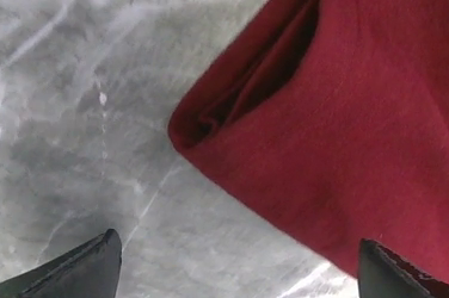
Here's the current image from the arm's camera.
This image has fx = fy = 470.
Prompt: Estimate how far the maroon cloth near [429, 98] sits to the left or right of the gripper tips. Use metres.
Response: Looks like 0.065 m right.

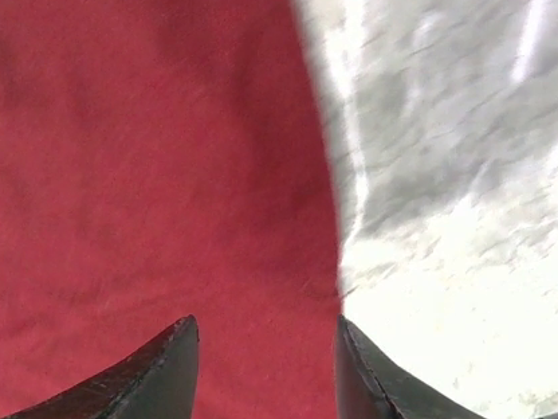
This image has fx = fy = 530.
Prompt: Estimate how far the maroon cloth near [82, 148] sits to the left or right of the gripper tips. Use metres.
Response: Looks like 0.055 m left.

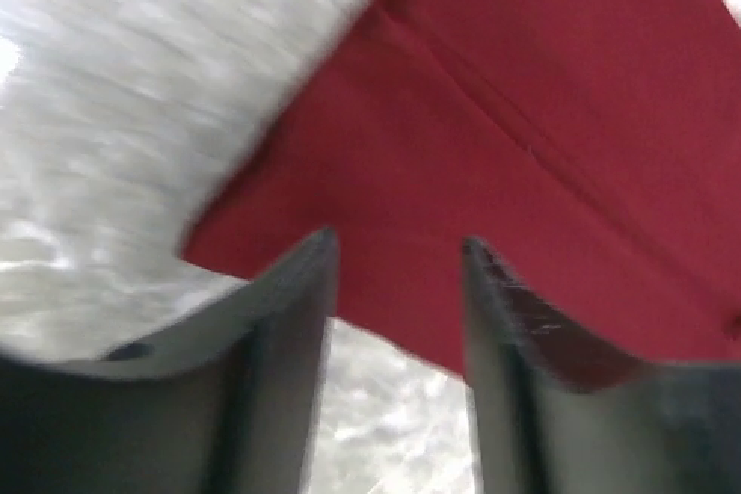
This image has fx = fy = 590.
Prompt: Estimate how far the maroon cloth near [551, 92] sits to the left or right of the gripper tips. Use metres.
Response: Looks like 0.064 m right.

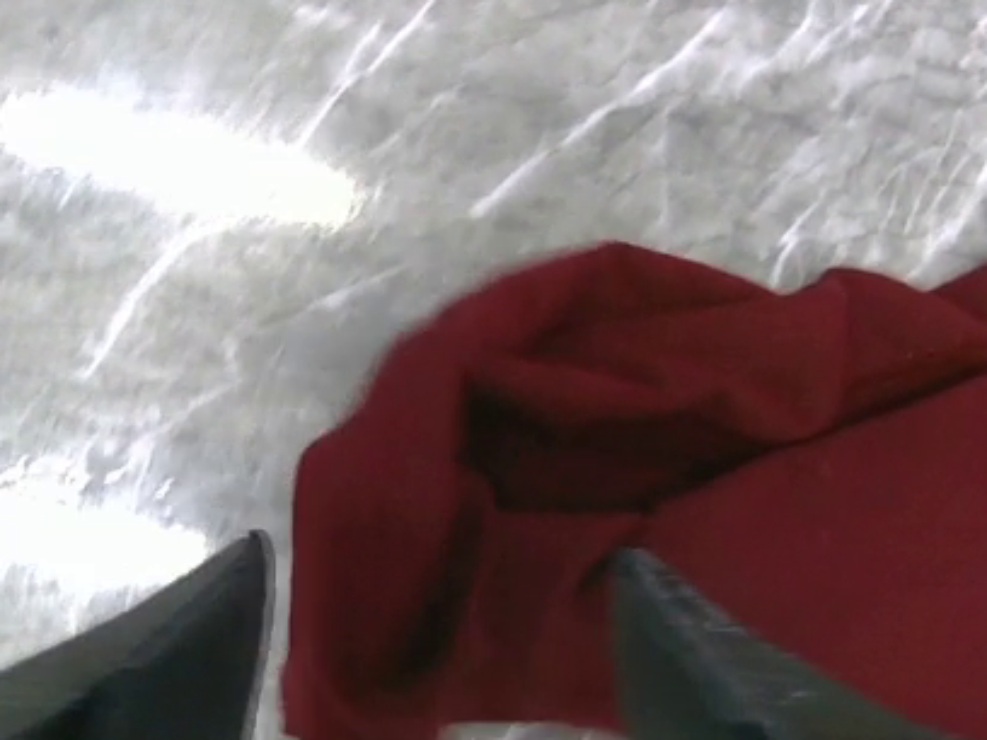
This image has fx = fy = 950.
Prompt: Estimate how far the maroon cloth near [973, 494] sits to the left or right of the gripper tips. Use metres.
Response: Looks like 0.138 m right.

